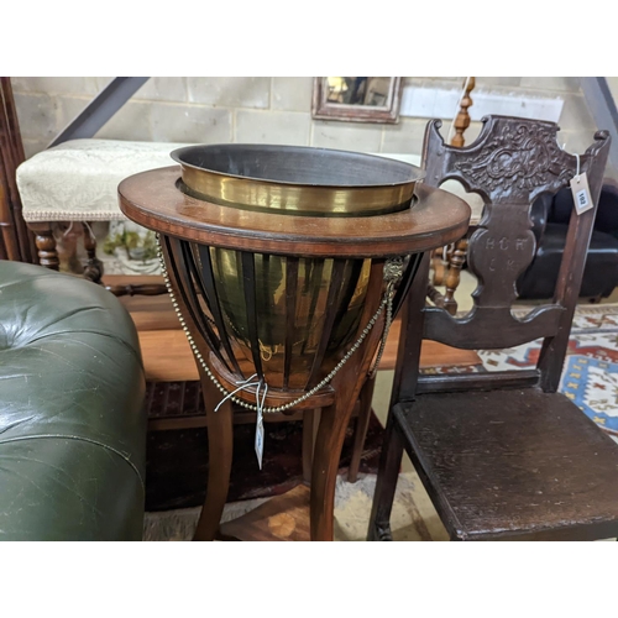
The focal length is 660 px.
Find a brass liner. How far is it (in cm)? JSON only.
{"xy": [293, 192], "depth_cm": 66.9}
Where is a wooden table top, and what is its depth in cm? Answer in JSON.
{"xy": [287, 228], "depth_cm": 63.4}
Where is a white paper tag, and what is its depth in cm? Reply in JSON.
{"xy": [260, 438], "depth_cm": 83.2}
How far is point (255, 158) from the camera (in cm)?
90.3
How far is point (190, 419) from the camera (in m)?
1.233
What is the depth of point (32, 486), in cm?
62.6
